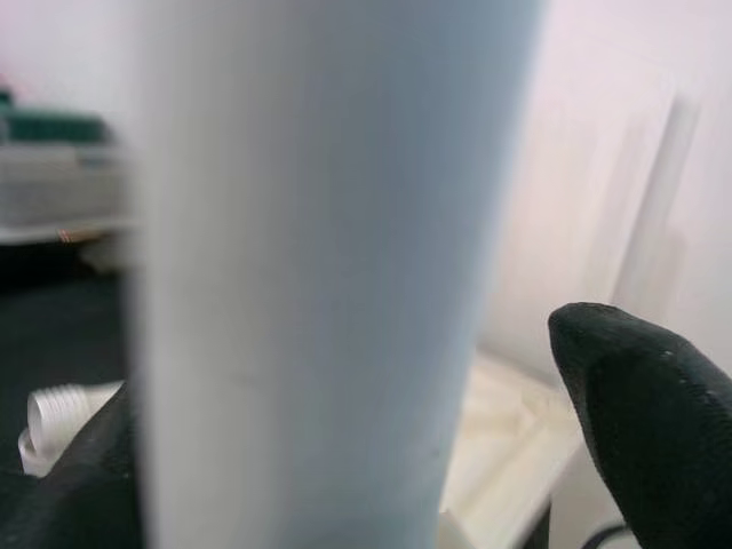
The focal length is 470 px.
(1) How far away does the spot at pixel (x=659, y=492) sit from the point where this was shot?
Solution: It's about 6.5 cm away.
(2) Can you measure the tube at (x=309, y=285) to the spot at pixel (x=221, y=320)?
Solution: About 1.6 cm apart.
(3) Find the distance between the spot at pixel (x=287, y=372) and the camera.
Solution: Depth: 7.9 cm.
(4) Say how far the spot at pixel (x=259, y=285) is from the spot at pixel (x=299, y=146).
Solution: Roughly 2.5 cm.
